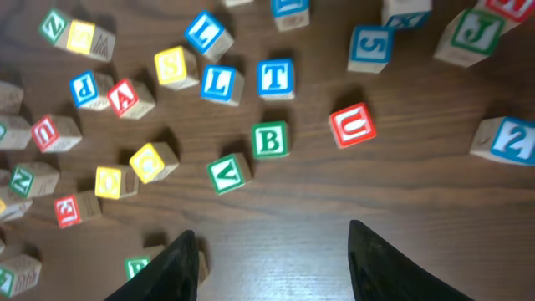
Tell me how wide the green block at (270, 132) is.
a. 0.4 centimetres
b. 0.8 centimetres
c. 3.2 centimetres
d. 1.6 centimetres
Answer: c
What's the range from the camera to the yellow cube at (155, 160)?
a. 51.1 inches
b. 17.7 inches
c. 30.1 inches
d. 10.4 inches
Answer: d
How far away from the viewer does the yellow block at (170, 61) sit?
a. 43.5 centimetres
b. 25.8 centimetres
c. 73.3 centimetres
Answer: b
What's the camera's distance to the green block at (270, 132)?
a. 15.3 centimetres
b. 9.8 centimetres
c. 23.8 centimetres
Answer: c
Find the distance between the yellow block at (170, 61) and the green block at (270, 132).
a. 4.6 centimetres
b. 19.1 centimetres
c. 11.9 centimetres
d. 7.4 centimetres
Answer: c
